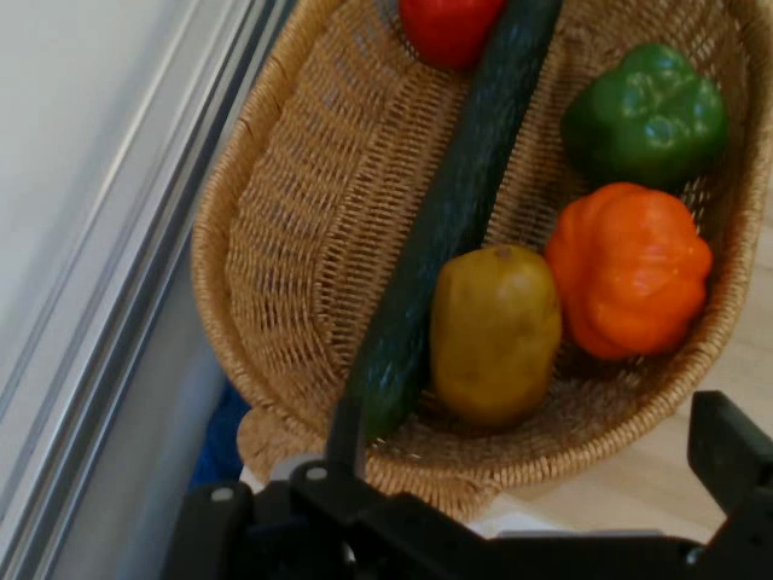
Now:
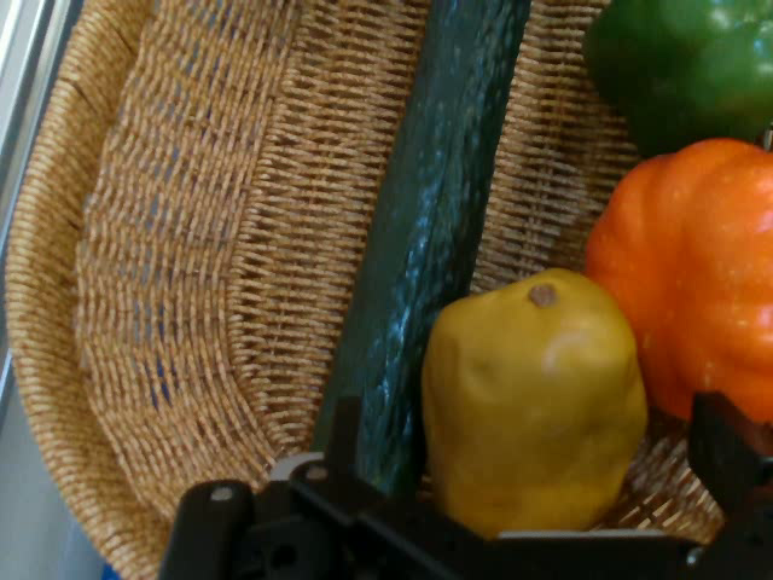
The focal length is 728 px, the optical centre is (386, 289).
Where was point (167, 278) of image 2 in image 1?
[278, 253]
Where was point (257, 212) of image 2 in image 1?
[340, 219]
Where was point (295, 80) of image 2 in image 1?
[375, 141]
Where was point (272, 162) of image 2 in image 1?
[354, 190]
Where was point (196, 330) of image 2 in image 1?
[291, 288]
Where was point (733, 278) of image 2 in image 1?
[616, 255]
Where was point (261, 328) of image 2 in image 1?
[333, 292]
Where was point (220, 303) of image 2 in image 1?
[309, 274]
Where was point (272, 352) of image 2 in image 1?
[339, 307]
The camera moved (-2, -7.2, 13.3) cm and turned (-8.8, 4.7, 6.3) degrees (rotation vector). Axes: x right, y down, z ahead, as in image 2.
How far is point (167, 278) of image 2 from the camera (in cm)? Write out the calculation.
In image 1: (278, 253)
Lens distortion: small
Corrected for the turn = (278, 253) rotated by (8.8, -4.7, -6.3) degrees = (204, 154)
Parallax in y = 154 - 278 = -124 px
Pixels from centre = 154 - 289 = -135 px
Depth = (focal length * move down - pixels from centre * move ahead) / parallax = (728 * (-7.2) - (-135) * 13.3) / (-124) = (-5241.6 - (-1795.5)) / (-124) = -3446.1 / (-124) = 27.8 cm
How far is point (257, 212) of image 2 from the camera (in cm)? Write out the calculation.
In image 1: (340, 219)
Lens distortion: small
Corrected for the turn = (340, 219) rotated by (8.8, -4.7, -6.3) degrees = (264, 112)
Parallax in y = 112 - 212 = -100 px
Pixels from centre = 112 - 289 = -177 px
Depth = (focal length * move down - pixels from centre * move ahead) / parallax = (728 * (-7.2) - (-177) * 13.3) / (-100) = (-5241.6 - (-2354.1)) / (-100) = -2887.5 / (-100) = 28.9 cm
